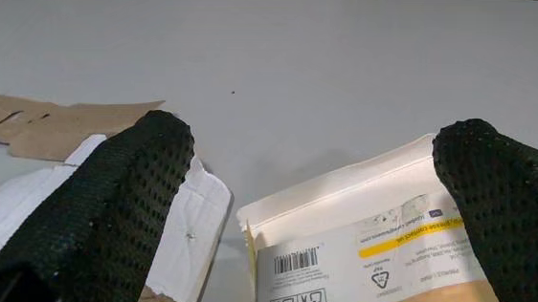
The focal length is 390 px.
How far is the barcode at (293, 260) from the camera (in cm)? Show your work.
Physical span ≈ 1.6 cm
Endpoints: (275, 265), (317, 255)
Span in pixels = √((317 - 275)² + (265 - 255)²) = 43 px
Distance = focal length × physical span / span in pixels = 390 × 1.6 / 43 = 14.5 cm
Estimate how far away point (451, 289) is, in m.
0.106
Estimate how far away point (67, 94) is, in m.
0.309
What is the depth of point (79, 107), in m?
0.287
